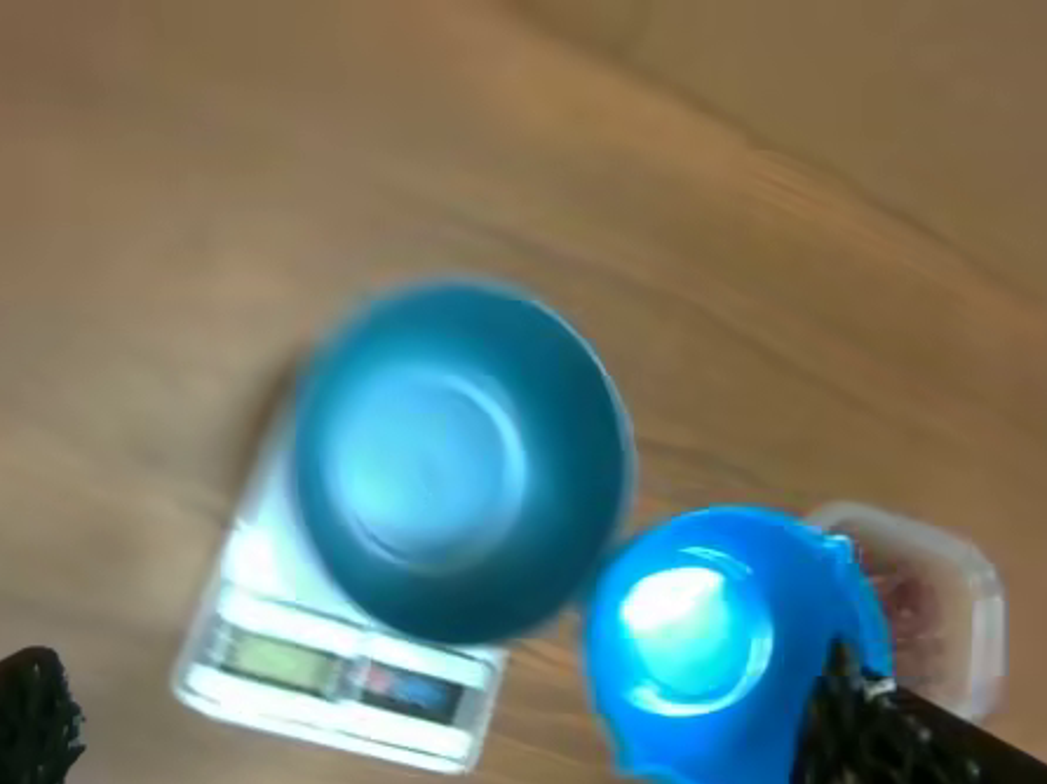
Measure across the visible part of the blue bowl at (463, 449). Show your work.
True size ≈ 16.5 cm
Edges: (463, 282), (463, 641)
Size in pixels = 641 - 282 = 359 px
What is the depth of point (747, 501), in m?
0.520
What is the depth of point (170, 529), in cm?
39.0
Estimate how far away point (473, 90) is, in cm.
49.5
